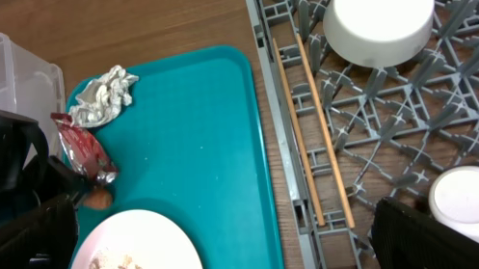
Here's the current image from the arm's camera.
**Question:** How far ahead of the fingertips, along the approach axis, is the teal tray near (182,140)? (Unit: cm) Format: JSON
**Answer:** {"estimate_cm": 30}

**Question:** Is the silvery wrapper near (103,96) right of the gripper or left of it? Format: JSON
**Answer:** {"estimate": "left"}

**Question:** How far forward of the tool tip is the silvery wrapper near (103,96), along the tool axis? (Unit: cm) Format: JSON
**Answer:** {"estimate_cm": 35}

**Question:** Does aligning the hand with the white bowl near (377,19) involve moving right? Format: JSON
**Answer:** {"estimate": true}

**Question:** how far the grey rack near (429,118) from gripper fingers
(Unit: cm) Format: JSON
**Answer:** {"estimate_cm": 35}

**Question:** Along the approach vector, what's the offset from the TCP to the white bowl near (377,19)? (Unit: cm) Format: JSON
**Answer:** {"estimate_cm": 26}

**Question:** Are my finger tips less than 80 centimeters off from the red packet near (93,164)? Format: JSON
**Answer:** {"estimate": true}

